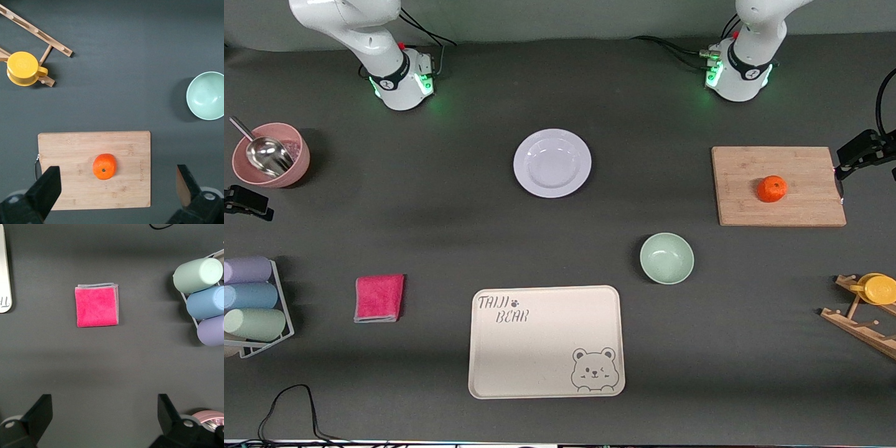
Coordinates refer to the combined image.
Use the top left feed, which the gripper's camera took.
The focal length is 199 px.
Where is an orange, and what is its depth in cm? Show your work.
Location: (105, 166)
Edge pixels: (92, 166), (117, 166)
Span in pixels = 117 - 92 = 25 px
Actual span ~ 6.7 cm
Distance = focal length * actual span / span in pixels = 199 * 6.7 / 25 = 53.3 cm
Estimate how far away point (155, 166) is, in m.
0.613
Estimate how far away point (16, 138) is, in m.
0.587
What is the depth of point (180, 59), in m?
0.588
